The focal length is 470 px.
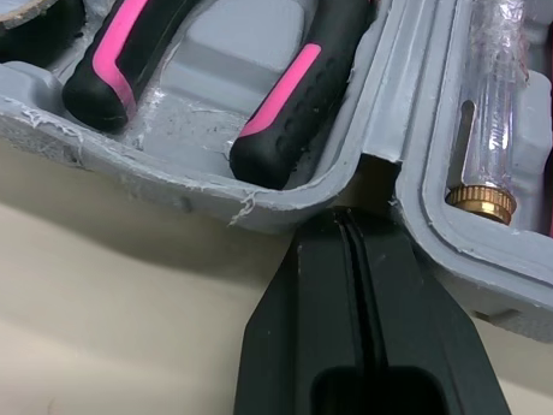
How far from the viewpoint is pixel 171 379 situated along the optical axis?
0.281 ft

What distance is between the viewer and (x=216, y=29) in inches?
4.36

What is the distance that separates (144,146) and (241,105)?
2.3 cm

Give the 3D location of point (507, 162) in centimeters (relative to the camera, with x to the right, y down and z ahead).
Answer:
(4.9, -0.9, 9.6)

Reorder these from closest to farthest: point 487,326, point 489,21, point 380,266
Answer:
point 380,266
point 487,326
point 489,21

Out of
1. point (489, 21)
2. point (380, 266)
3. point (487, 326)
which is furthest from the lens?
point (489, 21)

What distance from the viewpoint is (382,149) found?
8.9 cm

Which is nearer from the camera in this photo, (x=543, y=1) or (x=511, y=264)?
(x=511, y=264)

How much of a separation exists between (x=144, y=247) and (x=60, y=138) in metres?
0.026

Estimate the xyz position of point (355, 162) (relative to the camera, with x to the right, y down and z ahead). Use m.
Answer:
(0.015, -0.008, 0.086)

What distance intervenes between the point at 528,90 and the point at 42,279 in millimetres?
117

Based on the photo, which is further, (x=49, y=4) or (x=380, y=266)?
(x=49, y=4)

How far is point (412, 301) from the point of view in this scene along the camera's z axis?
0.066 m

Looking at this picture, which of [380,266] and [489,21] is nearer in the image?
[380,266]

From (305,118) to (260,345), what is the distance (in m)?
0.046

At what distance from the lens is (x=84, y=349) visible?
87 millimetres

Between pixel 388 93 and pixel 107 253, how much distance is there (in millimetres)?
65

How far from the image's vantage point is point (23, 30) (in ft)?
0.319

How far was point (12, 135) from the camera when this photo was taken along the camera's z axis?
0.294 ft

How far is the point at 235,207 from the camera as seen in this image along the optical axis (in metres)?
0.081

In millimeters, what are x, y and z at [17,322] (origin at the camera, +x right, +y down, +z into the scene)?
(-46, 21, 88)

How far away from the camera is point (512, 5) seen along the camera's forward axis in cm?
11.8
